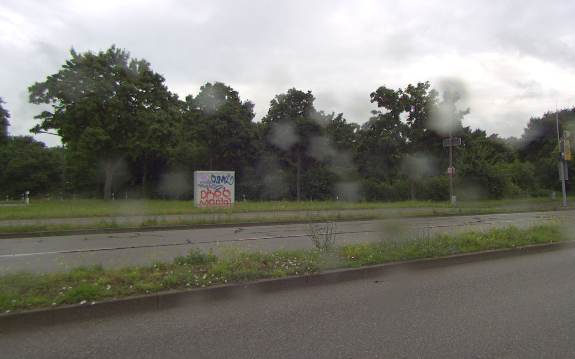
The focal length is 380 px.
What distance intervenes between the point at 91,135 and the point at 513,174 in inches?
1886

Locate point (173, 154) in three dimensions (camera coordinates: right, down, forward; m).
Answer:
(-15.30, -3.21, 51.57)

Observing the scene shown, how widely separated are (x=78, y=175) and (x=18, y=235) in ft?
195

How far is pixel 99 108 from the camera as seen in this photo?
33.3m

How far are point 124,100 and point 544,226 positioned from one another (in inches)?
1459

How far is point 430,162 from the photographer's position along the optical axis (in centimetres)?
7678

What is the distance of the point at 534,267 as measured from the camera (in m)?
6.51

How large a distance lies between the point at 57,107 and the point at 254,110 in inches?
859

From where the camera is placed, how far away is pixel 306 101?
40.4 m

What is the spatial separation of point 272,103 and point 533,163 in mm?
38888

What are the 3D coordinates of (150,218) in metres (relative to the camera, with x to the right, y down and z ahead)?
(-4.80, 1.31, 13.46)

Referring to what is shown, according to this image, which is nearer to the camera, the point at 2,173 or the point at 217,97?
the point at 217,97

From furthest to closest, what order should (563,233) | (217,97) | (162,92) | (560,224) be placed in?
(217,97) > (162,92) > (560,224) > (563,233)

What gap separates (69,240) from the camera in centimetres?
953

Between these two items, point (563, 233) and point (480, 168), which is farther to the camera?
point (480, 168)

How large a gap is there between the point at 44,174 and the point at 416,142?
241 ft

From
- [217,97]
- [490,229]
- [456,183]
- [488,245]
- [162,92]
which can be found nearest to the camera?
[488,245]

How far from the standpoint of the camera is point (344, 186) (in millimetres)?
40655

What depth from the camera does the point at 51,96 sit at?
35442mm

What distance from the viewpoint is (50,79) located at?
3266cm

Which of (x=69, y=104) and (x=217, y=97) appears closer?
(x=69, y=104)

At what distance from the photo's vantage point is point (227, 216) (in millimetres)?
14769

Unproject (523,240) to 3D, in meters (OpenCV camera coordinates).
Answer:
(5.19, 1.29, 8.36)
